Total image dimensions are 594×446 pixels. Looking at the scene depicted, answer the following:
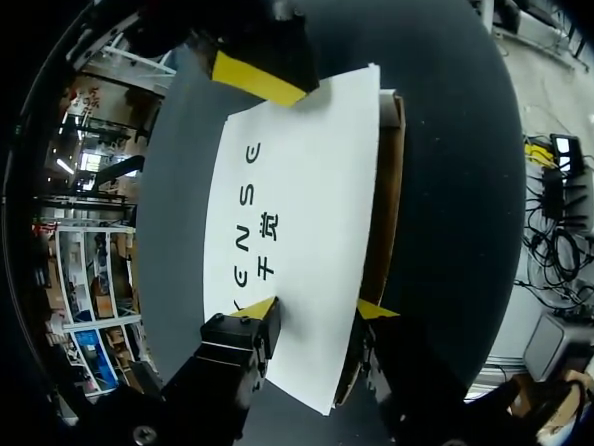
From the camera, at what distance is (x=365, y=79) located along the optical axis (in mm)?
86

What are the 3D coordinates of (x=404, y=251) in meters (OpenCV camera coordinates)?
(0.070, 0.019, 0.124)

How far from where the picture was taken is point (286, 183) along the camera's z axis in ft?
0.379

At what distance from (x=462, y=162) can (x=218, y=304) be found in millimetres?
213

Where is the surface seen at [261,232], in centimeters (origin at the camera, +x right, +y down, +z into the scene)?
(-2.1, 0.6, 12.6)

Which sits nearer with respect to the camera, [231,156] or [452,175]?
[452,175]

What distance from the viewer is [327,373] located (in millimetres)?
92

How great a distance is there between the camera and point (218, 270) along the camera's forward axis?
0.158m

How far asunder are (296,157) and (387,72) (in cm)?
11.8

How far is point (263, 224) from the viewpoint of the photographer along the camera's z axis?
126mm

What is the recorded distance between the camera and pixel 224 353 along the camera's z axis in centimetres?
6.5

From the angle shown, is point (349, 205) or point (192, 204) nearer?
point (349, 205)

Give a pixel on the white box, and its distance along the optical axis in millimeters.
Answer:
[295,208], 110 millimeters

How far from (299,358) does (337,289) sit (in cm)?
5.3

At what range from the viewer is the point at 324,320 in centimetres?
9.5

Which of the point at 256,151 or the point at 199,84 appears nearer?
the point at 256,151

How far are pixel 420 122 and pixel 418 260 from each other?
9.7 cm

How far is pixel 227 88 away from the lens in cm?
25.2
